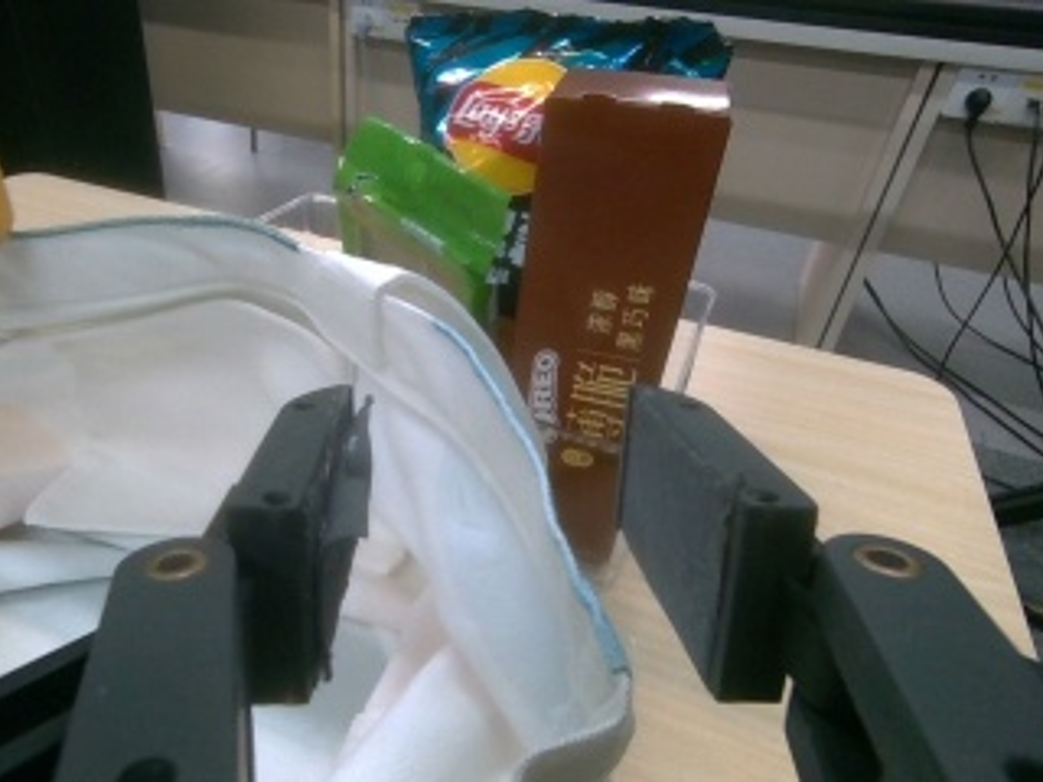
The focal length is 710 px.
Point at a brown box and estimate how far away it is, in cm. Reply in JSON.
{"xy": [637, 125], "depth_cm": 20.1}
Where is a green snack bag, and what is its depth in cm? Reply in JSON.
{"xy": [425, 213], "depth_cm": 26.3}
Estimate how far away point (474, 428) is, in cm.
16.7
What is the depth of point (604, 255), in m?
0.226
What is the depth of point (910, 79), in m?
1.254
